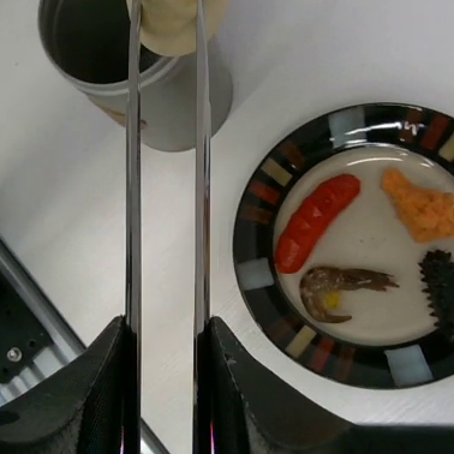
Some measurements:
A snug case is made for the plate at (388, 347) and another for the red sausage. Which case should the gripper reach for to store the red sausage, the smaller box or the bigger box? the smaller box
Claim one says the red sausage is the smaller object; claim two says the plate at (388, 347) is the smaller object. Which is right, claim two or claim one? claim one
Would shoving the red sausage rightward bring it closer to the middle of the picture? no
